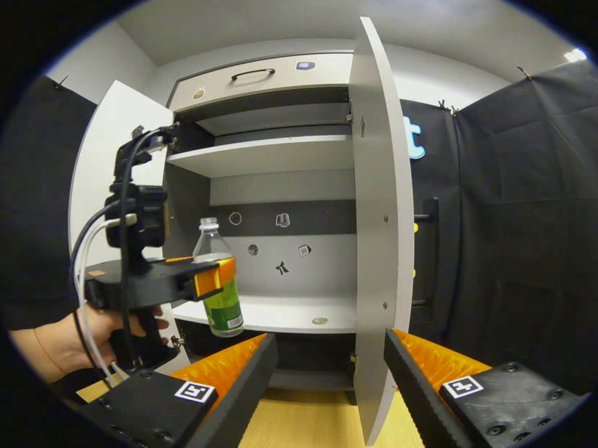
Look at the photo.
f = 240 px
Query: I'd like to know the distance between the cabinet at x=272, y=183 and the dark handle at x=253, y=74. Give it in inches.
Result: 15.6
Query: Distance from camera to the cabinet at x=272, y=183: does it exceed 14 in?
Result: yep
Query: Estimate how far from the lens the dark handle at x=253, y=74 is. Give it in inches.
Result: 18.4
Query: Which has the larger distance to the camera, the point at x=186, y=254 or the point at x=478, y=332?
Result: point at x=478, y=332
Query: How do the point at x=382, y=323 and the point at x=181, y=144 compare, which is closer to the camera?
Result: point at x=382, y=323
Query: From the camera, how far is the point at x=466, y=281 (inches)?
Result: 35.4
